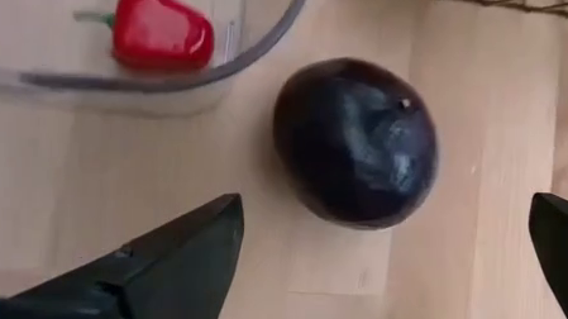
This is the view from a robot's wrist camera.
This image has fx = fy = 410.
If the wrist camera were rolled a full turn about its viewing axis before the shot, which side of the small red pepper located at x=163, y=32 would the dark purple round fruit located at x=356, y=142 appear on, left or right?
right
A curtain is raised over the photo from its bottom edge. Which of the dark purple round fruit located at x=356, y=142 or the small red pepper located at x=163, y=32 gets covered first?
the dark purple round fruit
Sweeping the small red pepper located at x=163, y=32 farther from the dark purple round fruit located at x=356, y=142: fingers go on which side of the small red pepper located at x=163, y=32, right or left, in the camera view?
right
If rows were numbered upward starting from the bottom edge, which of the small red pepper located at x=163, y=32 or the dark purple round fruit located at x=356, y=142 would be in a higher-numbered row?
the small red pepper
